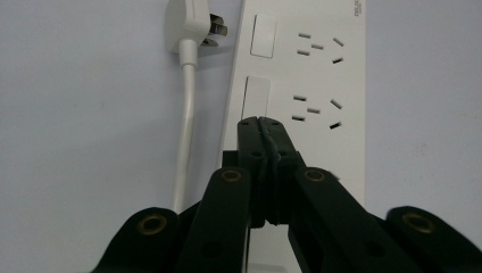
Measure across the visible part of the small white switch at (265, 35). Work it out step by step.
Physical span ≈ 1.3 cm
Opposite edges: (254, 34), (274, 37)
Apparent span = √((274 − 254)² + (37 − 34)²) = 20 px
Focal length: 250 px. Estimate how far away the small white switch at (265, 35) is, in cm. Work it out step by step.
Distance = focal length × physical span ÷ apparent span = 250 × 1.3 ÷ 20 = 16.2 cm
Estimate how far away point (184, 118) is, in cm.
13.9
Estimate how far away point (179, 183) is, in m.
0.134
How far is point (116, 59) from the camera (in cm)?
16.5
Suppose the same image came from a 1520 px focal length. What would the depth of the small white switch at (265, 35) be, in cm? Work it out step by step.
Distance = focal length × physical span ÷ apparent span = 1520 × 1.3 ÷ 20 = 98.8 cm
